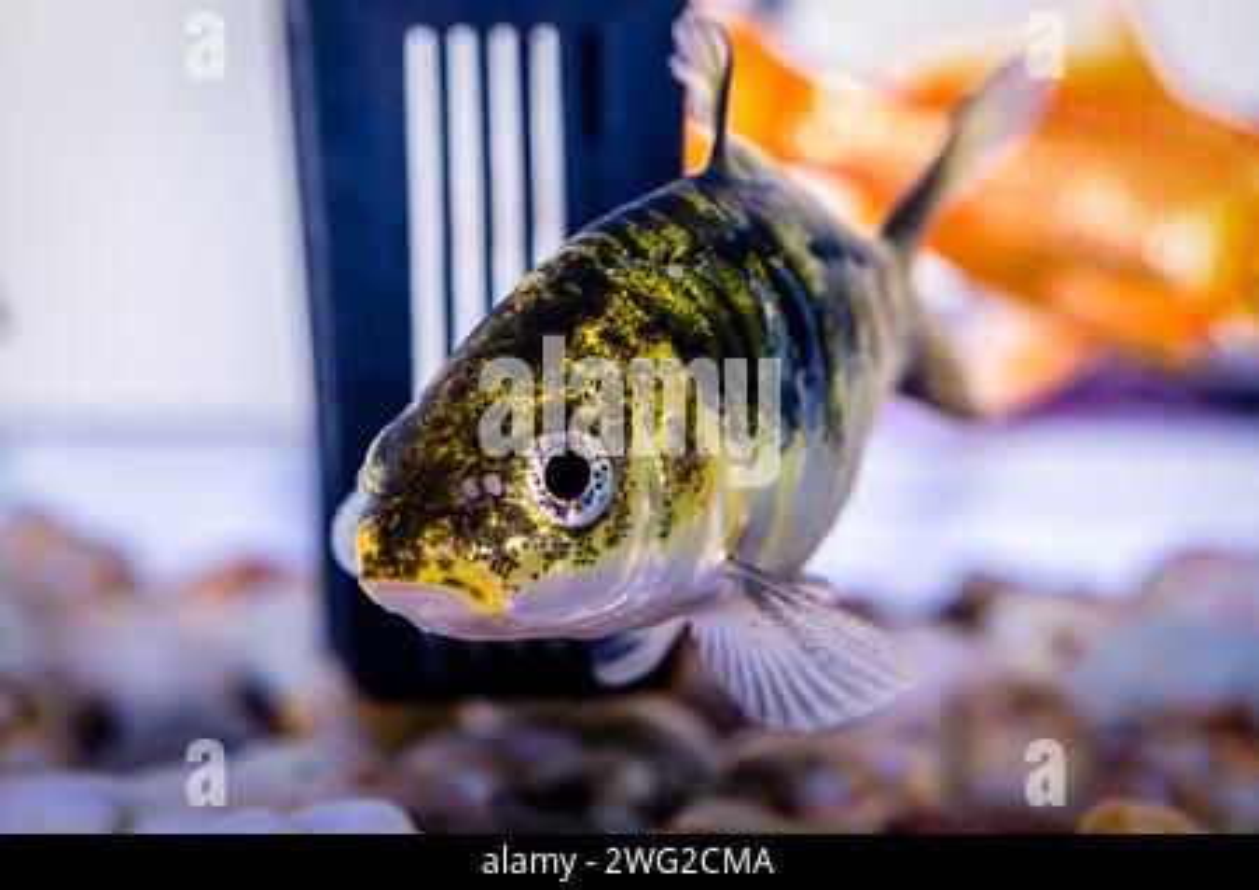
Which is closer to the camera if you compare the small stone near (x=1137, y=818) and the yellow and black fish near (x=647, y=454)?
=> the yellow and black fish
